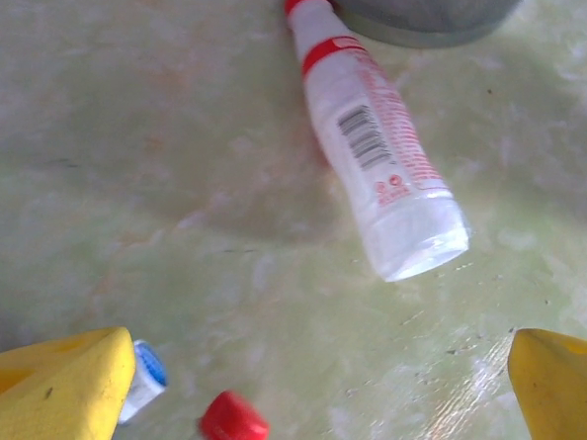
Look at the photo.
### How far to go forward till I'm level with the bottle located at column 409, row 218? Roughly is fine.
9 cm

### For alignment with the bottle located at column 409, row 218, is a left correction of the hand required? True or false?
False

